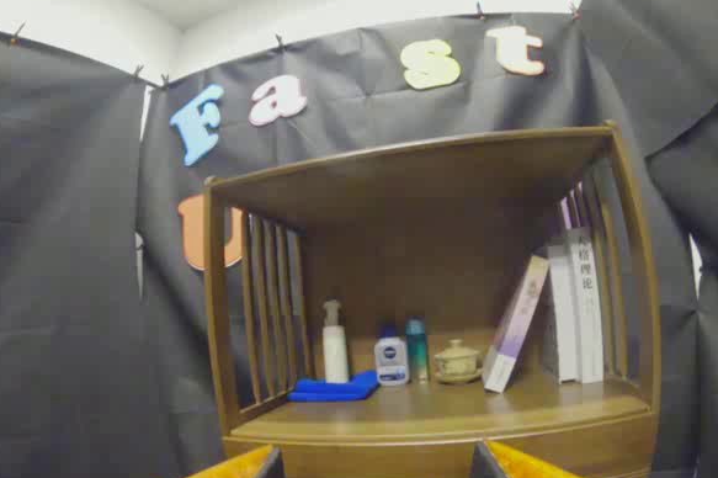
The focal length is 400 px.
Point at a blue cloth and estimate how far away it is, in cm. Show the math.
Pixel: (313, 392)
Opposite edges: (288, 395), (377, 383)
Span in pixels = √((377 − 288)² + (395 − 383)²) = 90 px
Real span ≈ 16.3 cm
Depth = focal length × real span ÷ span in pixels = 400 × 16.3 ÷ 90 = 72.4 cm
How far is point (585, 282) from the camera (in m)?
0.551
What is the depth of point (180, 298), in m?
1.193
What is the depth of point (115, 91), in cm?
109.3
